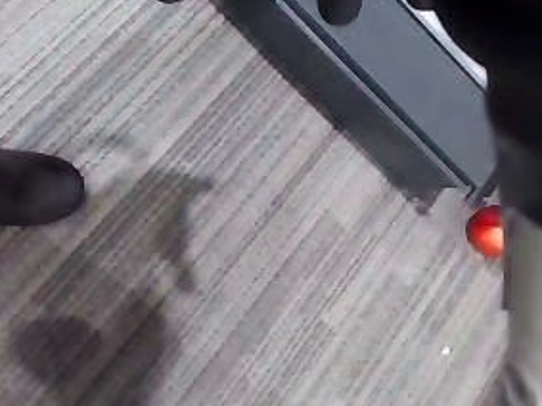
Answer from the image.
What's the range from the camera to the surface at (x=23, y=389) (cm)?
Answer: 54.5 centimetres
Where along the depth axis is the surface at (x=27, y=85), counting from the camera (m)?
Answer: 0.540 metres
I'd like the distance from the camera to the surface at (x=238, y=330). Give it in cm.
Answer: 59.3 centimetres
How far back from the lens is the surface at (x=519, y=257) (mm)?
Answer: 107 millimetres
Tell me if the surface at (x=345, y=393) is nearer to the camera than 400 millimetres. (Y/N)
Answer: N
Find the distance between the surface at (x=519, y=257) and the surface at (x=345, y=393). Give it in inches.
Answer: 21.6 inches
